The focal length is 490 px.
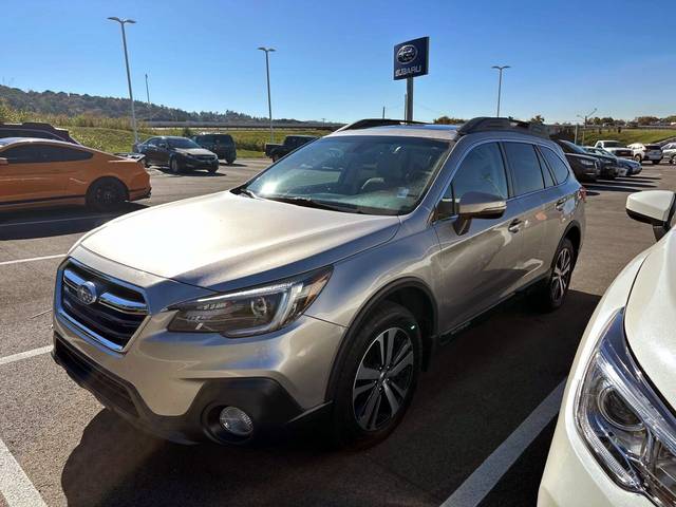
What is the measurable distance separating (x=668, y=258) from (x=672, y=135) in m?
80.3

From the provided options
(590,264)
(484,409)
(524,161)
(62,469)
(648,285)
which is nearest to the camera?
(648,285)

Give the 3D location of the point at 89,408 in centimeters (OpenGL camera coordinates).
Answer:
(-154, -96, -304)

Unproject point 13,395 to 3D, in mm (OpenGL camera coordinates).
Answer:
(-2078, -909, -3152)

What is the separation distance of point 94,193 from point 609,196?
14559 mm

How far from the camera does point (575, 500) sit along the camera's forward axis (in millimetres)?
1296

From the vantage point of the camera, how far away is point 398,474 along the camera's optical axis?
251 cm

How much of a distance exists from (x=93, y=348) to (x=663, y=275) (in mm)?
2390

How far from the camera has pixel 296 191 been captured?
3.50 metres

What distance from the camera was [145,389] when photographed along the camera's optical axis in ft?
7.00

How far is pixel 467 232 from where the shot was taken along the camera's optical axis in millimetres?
3137

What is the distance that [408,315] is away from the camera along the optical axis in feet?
8.88

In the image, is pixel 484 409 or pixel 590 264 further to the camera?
pixel 590 264

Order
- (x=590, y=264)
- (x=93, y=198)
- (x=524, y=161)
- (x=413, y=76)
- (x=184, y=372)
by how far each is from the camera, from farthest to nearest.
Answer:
(x=413, y=76) > (x=93, y=198) > (x=590, y=264) > (x=524, y=161) > (x=184, y=372)

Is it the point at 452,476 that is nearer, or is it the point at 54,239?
the point at 452,476

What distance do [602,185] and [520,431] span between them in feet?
63.7

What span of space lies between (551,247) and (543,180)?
2.03 feet

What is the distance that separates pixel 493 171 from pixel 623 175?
21986mm

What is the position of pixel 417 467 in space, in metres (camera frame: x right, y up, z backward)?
(0.42, -1.12, -2.58)

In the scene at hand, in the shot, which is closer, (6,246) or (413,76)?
(6,246)

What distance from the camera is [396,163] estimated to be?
133 inches

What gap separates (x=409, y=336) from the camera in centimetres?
279

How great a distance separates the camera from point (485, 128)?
370cm
